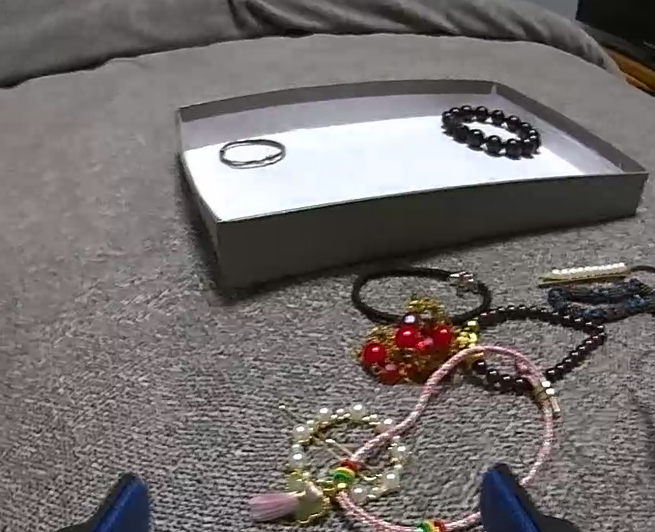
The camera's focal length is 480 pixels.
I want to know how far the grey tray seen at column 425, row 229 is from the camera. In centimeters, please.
23.2
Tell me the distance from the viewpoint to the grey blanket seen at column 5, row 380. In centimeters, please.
17.4
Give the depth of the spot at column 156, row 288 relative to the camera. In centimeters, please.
22.4
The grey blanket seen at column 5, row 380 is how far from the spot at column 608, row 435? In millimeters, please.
254
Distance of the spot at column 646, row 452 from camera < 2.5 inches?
No.
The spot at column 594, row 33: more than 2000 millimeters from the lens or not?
No.
